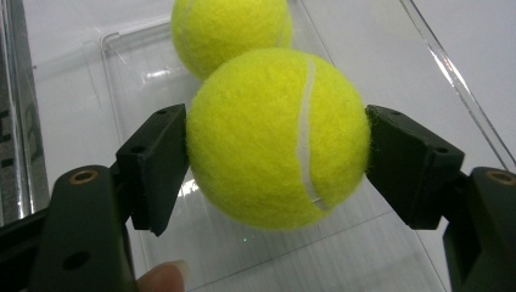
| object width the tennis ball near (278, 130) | 2.7 inches |
